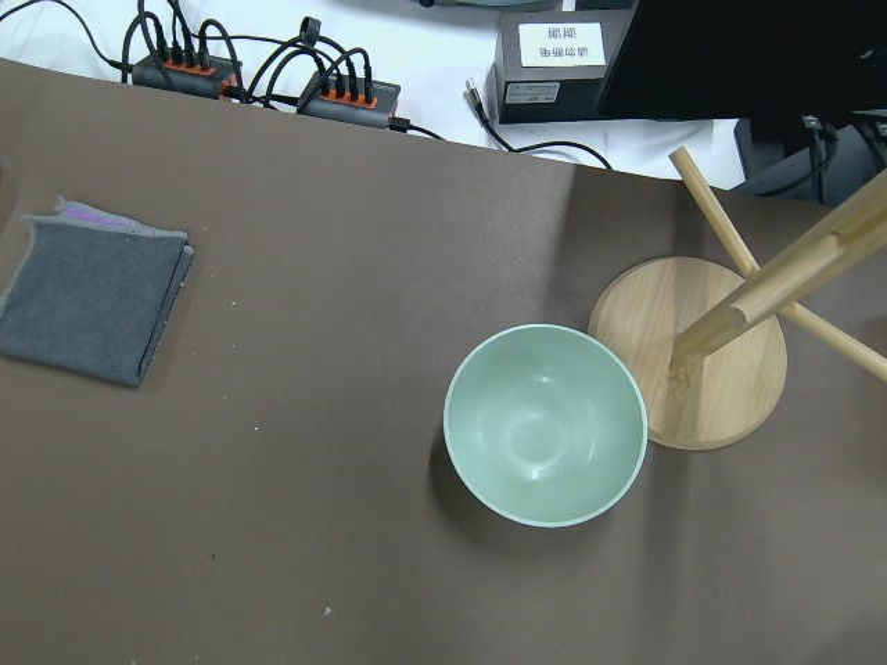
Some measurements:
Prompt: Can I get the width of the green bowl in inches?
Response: 5.3 in.

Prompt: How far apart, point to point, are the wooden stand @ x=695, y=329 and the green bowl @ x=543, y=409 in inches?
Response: 4.7 in.

